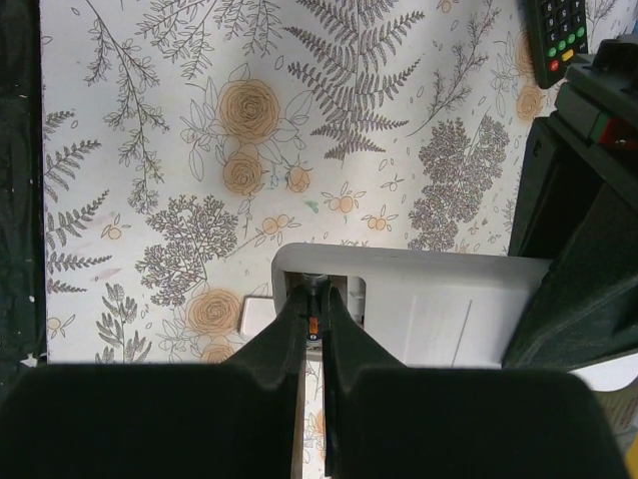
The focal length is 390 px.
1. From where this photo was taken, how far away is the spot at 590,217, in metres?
About 0.095 metres.
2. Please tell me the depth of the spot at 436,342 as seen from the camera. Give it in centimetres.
That's 13.7 centimetres.
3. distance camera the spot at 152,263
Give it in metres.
That's 0.264 metres.
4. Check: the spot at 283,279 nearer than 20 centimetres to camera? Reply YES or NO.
YES
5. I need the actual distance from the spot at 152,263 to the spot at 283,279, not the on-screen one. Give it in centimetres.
Roughly 16.3 centimetres in a straight line.
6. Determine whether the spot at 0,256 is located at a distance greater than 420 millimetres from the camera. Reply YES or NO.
NO
